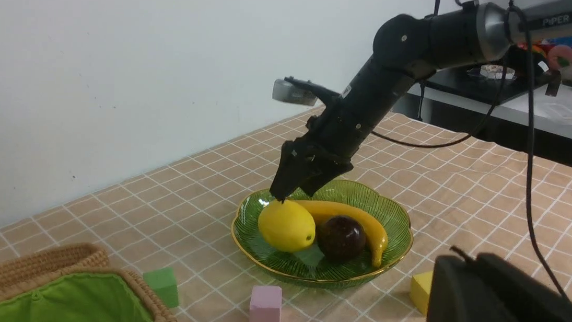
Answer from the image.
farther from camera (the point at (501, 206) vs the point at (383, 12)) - the point at (383, 12)
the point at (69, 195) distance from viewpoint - 0.746 meters
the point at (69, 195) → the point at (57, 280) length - 0.366 meters
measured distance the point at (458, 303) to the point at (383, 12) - 1.156 meters
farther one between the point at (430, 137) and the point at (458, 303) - the point at (430, 137)
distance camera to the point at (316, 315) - 0.540 meters
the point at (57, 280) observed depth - 0.412 meters
